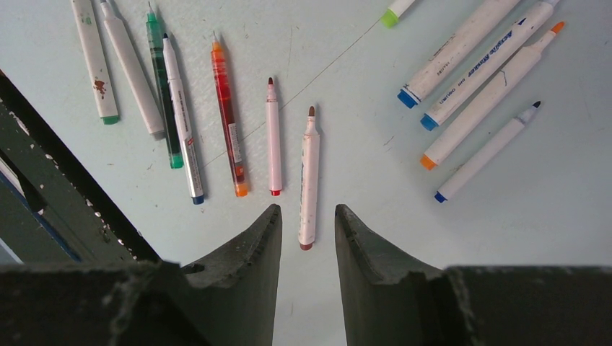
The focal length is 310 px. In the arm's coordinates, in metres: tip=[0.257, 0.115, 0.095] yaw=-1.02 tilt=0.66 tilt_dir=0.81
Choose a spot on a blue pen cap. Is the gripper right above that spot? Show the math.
Blue pen cap: pixel (428, 122)
Going straight down, the gripper lands at: (332, 167)
Offset right in the picture ≈ 0.065 m
Offset up in the picture ≈ 0.035 m
Picture right, in the arm's axes = (cos(yaw), sin(yaw)) = (cos(-1.02), sin(-1.02)) = (0.523, -0.852)
Picture up, in the arm's axes = (-sin(yaw), cos(yaw)) = (0.852, 0.523)
Move = offset right × picture right + offset up × picture up = 0.065 × (0.523, -0.852) + 0.035 × (0.852, 0.523) = (0.064, -0.037) m
New position = tip + move = (0.257, 0.115) + (0.064, -0.037) = (0.321, 0.078) m
Distance to move = √(0.064² + (-0.037)²) = 0.074 m
Lined up (within 0.02 m)? 0.074 ≥ 0.02, so no
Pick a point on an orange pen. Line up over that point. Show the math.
Orange pen: pixel (217, 55)
Going straight down, the gripper lands at: (332, 167)
Offset right in the picture ≈ -0.080 m
Offset up in the picture ≈ 0.082 m
Picture right, in the arm's axes = (cos(yaw), sin(yaw)) = (cos(-1.02), sin(-1.02)) = (0.523, -0.852)
Picture up, in the arm's axes = (-sin(yaw), cos(yaw)) = (0.852, 0.523)
Move = offset right × picture right + offset up × picture up = -0.080 × (0.523, -0.852) + 0.082 × (0.852, 0.523) = (0.028, 0.111) m
New position = tip + move = (0.257, 0.115) + (0.028, 0.111) = (0.285, 0.226) m
Distance to move = √(0.028² + 0.111²) = 0.114 m
Already lined up (within 0.02 m)? 0.114 ≥ 0.02, so no
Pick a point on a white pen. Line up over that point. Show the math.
White pen: pixel (177, 93)
Going straight down, the gripper lands at: (332, 167)
Offset right in the picture ≈ -0.115 m
Offset up in the picture ≈ 0.057 m
Picture right, in the arm's axes = (cos(yaw), sin(yaw)) = (cos(-1.02), sin(-1.02)) = (0.523, -0.852)
Picture up, in the arm's axes = (-sin(yaw), cos(yaw)) = (0.852, 0.523)
Move = offset right × picture right + offset up × picture up = -0.115 × (0.523, -0.852) + 0.057 × (0.852, 0.523) = (-0.012, 0.128) m
New position = tip + move = (0.257, 0.115) + (-0.012, 0.128) = (0.245, 0.243) m
Distance to move = √((-0.012)² + 0.128²) = 0.129 m
Already lined up (within 0.02 m)? 0.129 ≥ 0.02, so no
